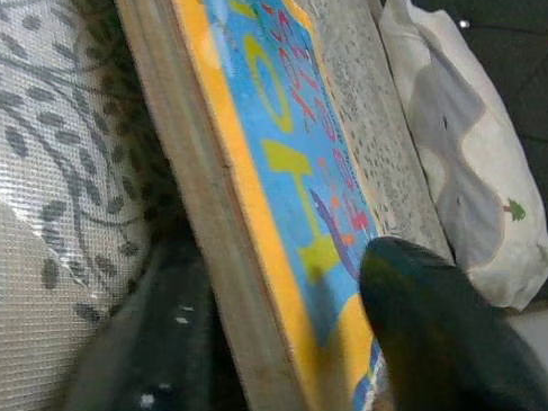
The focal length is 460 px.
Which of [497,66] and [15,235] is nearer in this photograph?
[15,235]

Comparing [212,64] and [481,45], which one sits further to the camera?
[481,45]

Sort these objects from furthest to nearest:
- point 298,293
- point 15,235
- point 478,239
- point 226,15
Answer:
1. point 478,239
2. point 226,15
3. point 298,293
4. point 15,235

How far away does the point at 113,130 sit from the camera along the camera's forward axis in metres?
0.095

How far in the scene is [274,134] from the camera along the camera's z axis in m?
0.121

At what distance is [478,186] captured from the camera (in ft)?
2.759

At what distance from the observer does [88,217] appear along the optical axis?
0.080m

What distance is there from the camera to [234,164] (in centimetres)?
8.9

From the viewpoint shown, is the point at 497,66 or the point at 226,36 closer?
the point at 226,36

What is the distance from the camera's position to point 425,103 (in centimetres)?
85.7

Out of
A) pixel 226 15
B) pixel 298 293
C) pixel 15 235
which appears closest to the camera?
pixel 15 235

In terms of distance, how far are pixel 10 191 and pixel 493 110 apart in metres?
0.925

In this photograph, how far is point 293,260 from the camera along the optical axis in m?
0.098

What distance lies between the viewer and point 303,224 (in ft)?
0.376

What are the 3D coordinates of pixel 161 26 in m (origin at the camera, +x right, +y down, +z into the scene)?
(-0.022, -0.035, 0.091)

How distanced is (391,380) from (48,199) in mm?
70

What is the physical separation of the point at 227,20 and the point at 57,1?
42mm

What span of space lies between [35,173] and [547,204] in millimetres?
991

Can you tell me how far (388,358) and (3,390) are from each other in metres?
0.065

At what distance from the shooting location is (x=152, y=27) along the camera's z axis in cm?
9.1

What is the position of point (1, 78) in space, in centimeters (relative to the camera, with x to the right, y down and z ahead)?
(-4.5, -2.1, 7.4)

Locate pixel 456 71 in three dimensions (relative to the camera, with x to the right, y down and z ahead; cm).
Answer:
(34.1, -25.0, 87.2)
